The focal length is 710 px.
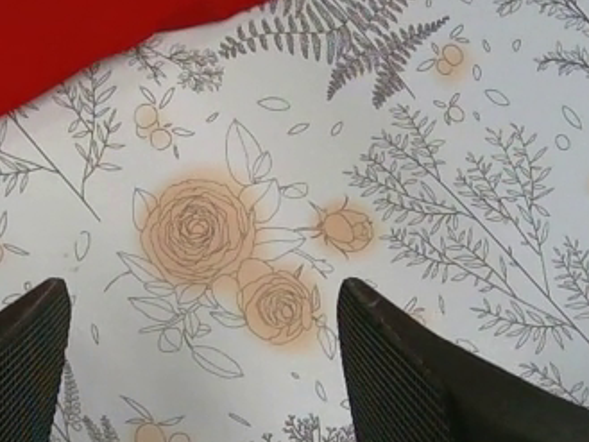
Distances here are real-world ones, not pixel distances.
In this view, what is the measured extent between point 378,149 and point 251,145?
1.96 inches

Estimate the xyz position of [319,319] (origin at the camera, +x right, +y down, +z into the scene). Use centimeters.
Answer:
(0.9, 3.7, 26.8)

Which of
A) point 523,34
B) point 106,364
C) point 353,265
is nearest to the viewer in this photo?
point 106,364

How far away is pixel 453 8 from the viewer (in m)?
0.29

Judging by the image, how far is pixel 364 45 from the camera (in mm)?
283

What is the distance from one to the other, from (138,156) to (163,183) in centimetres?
1.4

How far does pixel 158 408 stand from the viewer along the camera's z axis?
25.3cm

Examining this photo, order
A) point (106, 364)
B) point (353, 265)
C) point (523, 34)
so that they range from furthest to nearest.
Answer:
point (523, 34) → point (353, 265) → point (106, 364)

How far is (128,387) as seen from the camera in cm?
25.1

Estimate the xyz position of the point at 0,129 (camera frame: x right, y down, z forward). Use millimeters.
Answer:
(-110, -34, 251)

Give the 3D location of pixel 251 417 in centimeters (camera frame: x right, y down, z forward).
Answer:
(-1.6, 7.2, 25.9)

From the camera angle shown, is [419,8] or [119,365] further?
[419,8]

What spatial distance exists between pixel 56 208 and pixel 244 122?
0.08 metres

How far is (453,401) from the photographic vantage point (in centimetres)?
8.7

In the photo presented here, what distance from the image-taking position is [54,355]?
131 mm

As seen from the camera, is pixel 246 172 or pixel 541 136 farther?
pixel 541 136

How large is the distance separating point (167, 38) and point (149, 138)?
40 mm

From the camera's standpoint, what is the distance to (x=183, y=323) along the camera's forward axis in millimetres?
258

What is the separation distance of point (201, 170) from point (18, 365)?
6.45 inches

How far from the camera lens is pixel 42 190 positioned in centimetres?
25.2

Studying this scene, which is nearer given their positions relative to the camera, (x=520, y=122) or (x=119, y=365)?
(x=119, y=365)

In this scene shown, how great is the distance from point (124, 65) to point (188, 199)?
57mm

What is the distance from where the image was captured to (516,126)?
0.957ft
